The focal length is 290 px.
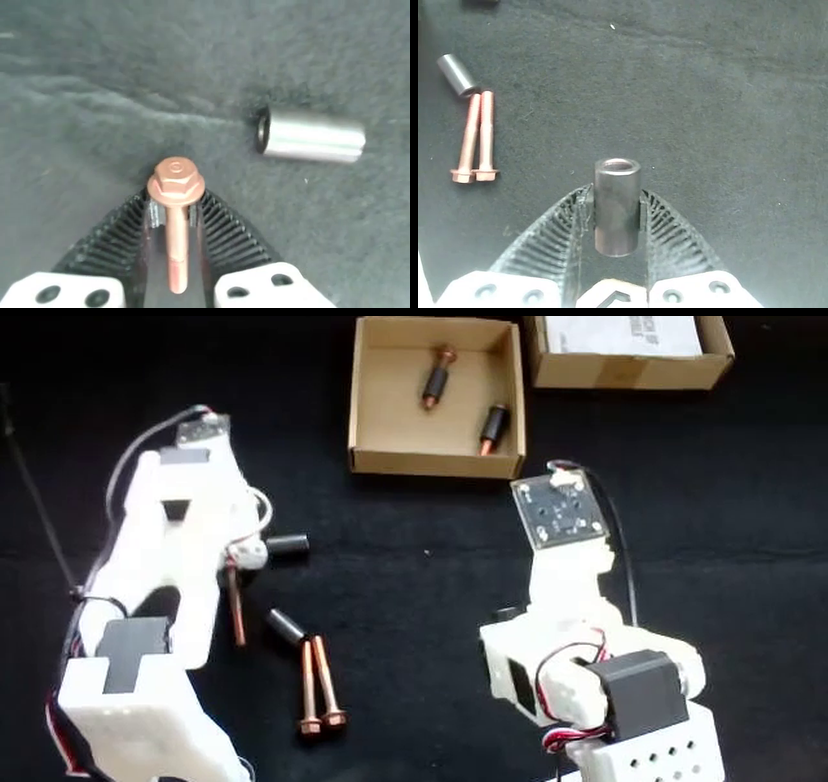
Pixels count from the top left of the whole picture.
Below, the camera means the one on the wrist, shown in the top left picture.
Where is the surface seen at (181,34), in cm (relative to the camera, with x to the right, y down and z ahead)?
(-0.6, -3.6, 9.4)

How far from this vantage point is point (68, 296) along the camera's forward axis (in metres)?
0.07

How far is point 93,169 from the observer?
0.404 ft

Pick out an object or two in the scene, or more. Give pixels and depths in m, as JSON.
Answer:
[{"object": "grey sleeve", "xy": [312, 135], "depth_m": 0.106}, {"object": "copper bolt", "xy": [174, 239], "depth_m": 0.124}]

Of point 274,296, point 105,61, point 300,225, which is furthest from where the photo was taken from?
point 300,225

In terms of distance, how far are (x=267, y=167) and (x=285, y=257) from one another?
0.187ft

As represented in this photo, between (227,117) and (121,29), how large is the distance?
1.85 inches

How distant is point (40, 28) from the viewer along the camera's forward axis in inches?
3.70

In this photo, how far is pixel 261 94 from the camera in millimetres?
104

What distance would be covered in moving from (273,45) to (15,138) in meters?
0.10

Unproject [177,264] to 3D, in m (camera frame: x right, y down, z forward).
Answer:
(-0.010, 0.053, 0.132)

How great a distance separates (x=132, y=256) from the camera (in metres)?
0.09

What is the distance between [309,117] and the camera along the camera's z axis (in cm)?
10.5

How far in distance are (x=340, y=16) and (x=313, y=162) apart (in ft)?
0.18

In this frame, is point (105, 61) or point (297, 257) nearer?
point (105, 61)

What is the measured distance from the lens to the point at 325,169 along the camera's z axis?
12.1 cm

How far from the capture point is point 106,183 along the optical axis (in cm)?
12.7

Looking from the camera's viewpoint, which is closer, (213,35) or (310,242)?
(213,35)
